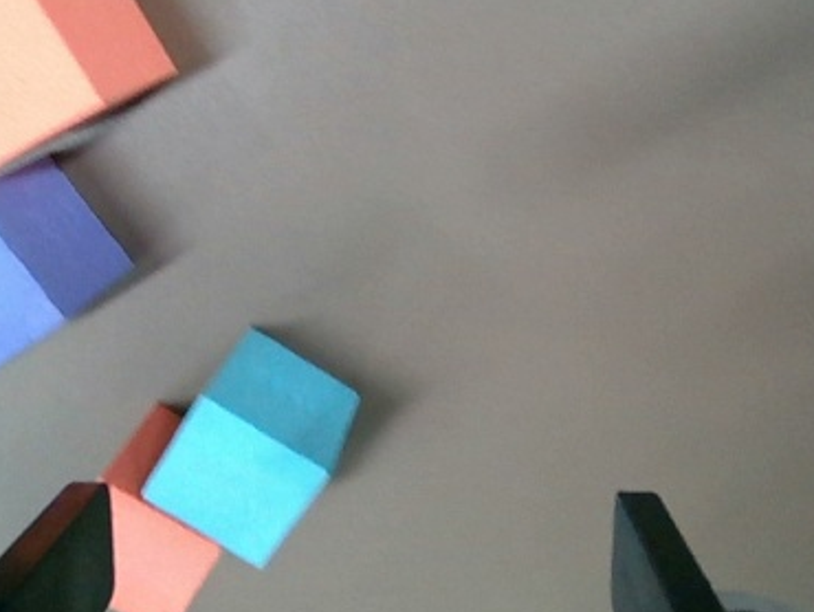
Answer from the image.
Edge to edge, how wide is the light blue block? Measure in cm.
Answer:
I'd estimate 6.1 cm.
What's the depth of the light blue block in this frame? Measure in cm.
Answer:
Roughly 33.7 cm from the viewpoint.
